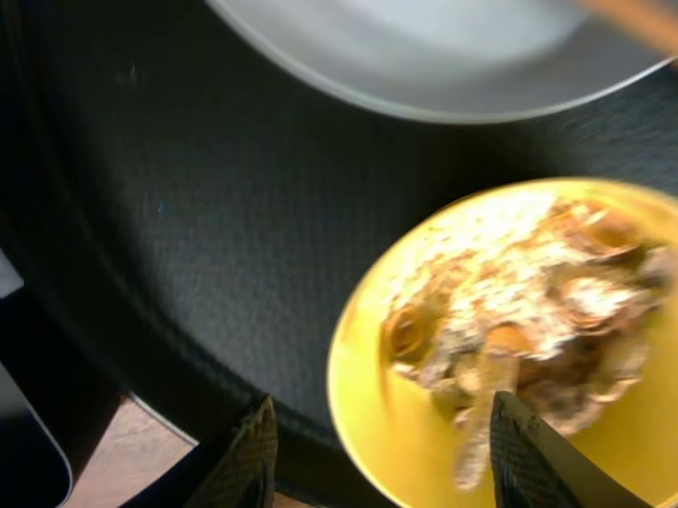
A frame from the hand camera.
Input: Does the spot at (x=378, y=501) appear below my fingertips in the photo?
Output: Yes
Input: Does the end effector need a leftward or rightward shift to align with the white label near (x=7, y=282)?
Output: Left
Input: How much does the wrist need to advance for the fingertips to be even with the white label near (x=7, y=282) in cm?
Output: Approximately 6.9 cm
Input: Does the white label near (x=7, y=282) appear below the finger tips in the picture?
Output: No
